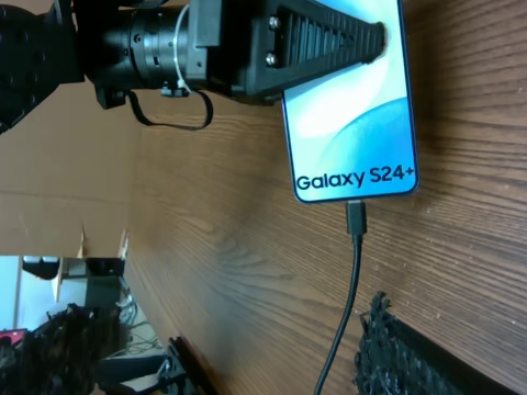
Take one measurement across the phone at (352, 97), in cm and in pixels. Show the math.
True size ≈ 7.2 cm
Opposite edges: (283, 105), (408, 92)
Apparent size = sqrt((408 - 283)^2 + (105 - 92)^2) = 126 px
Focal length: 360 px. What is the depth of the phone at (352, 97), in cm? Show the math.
Distance from the camera = focal length * true size / apparent size = 360 * 7.2 / 126 = 20.6 cm
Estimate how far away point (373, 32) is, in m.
0.192
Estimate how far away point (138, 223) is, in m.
0.847
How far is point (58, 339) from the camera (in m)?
0.074
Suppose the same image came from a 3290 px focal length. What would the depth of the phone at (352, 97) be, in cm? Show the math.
Distance from the camera = focal length * true size / apparent size = 3290 * 7.2 / 126 = 188.0 cm
